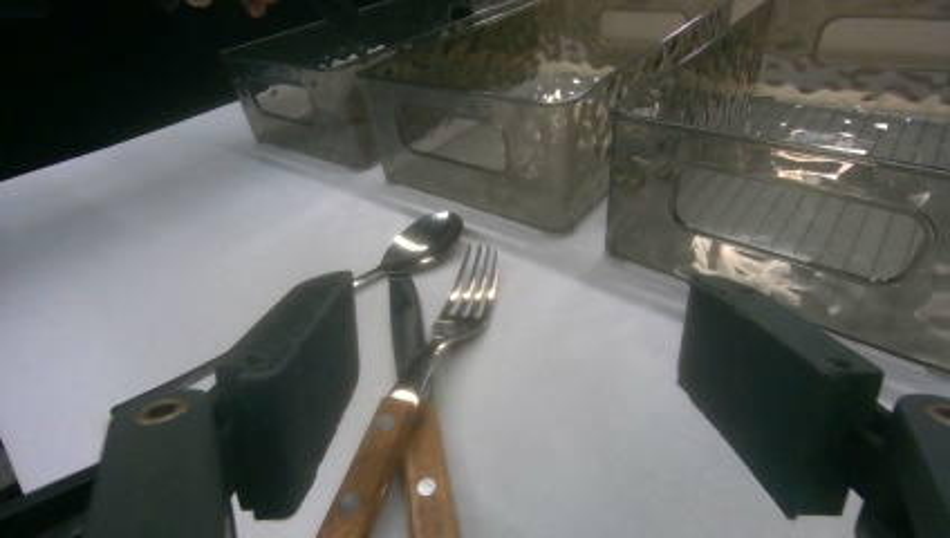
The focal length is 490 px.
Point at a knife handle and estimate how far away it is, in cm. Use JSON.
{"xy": [426, 489], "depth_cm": 15.2}
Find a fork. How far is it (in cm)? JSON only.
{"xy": [460, 323], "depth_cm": 22.4}
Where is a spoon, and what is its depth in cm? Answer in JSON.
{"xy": [424, 243], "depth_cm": 27.2}
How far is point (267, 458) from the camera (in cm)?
6.5
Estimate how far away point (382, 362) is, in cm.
21.6
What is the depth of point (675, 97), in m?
0.266
